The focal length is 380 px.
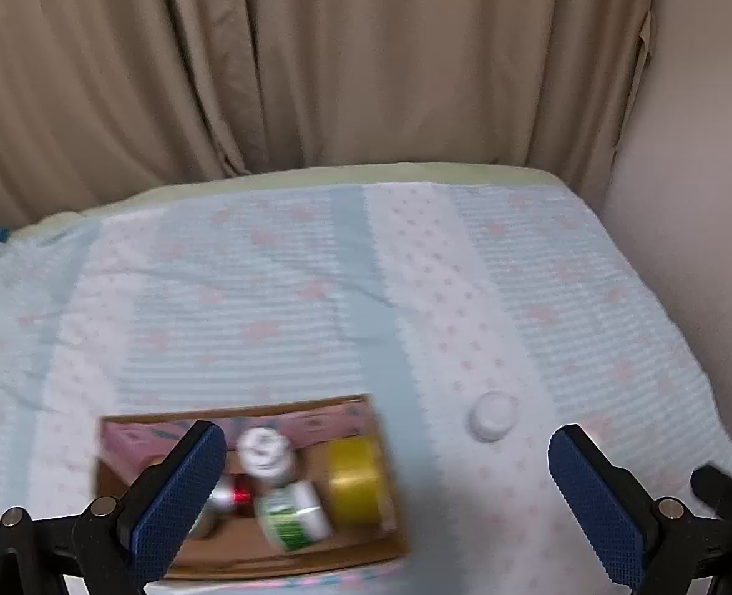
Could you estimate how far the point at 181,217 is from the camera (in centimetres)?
72.1

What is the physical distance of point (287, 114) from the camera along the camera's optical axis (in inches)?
32.24

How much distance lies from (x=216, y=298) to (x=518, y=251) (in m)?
0.525

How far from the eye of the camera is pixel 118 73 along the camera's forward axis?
60.3 cm

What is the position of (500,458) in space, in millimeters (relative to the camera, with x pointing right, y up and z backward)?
(162, -195, -418)

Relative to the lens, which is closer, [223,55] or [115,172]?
[223,55]

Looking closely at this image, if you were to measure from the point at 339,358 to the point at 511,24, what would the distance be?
30.36 inches

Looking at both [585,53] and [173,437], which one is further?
[585,53]

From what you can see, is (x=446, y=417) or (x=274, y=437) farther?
(x=446, y=417)

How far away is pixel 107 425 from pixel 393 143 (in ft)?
2.540

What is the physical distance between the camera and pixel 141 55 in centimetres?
60.4

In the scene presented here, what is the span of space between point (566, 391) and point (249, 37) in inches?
35.26

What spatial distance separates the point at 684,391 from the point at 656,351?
8.8 centimetres

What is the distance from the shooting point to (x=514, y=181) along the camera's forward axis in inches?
32.43

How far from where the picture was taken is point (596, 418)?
1.440 ft

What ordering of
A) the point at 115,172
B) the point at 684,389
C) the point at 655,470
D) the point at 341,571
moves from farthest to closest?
the point at 115,172
the point at 684,389
the point at 655,470
the point at 341,571

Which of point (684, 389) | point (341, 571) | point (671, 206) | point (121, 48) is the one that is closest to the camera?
point (341, 571)

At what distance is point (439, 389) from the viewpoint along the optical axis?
0.483 m

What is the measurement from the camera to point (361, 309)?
57.0 cm

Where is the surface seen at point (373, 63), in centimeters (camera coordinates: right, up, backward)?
(0.8, 48.0, -68.5)

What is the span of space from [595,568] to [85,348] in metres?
0.797

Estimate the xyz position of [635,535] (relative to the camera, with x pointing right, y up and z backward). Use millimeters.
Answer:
(55, -49, -53)

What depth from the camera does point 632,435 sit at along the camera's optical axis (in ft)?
1.363
